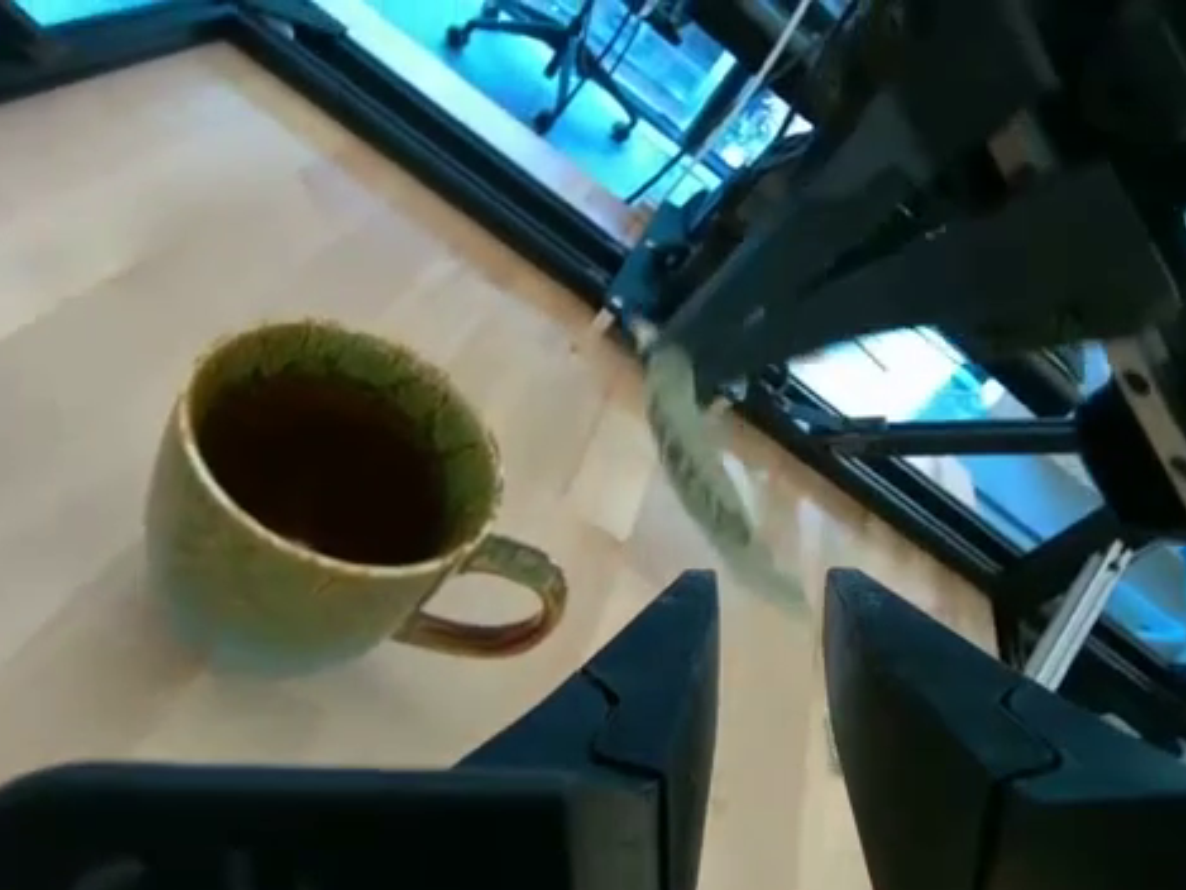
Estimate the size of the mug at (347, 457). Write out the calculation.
True size ≈ 11.3 cm
Opposite edges: (337, 323), (362, 654)
Size in pixels = sqrt((362 - 337)^2 + (654 - 323)^2) = 332 px
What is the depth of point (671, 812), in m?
0.06
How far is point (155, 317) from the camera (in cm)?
37.6
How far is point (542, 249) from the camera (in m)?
0.58
